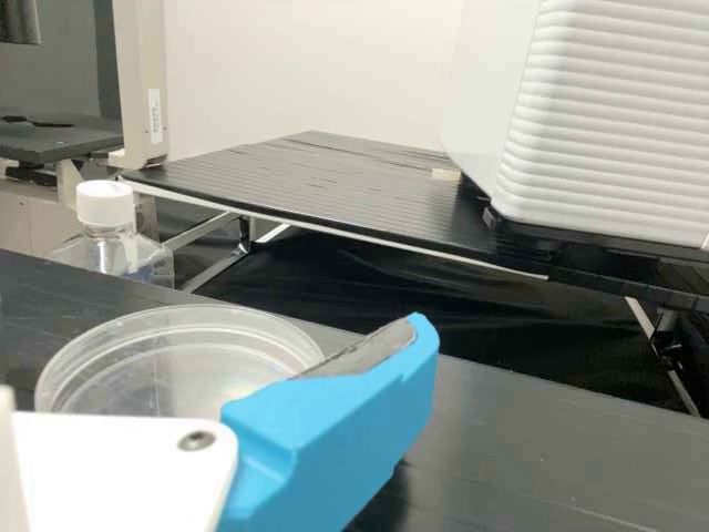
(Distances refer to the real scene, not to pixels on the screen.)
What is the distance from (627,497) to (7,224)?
55.7 cm

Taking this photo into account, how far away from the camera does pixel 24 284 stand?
0.254 metres

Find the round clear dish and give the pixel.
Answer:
(183, 356)

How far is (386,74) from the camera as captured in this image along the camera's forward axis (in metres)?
1.037

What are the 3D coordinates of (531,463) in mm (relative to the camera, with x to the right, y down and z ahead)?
(65, 72, 183)

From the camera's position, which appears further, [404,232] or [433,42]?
[433,42]

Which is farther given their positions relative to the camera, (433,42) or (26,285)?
(433,42)

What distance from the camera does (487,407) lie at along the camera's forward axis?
0.211 metres

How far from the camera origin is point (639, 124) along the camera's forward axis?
0.294m

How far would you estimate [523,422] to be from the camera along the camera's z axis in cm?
20.4

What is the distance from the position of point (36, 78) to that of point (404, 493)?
1.284 m

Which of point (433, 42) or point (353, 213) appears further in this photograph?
point (433, 42)

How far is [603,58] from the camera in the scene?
286mm

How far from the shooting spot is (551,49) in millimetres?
292

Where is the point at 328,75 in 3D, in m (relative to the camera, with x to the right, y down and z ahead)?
(-0.055, -0.405, 1.070)

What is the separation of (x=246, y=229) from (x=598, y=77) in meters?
0.593

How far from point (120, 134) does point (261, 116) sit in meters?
0.646

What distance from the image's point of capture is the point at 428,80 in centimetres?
101.8
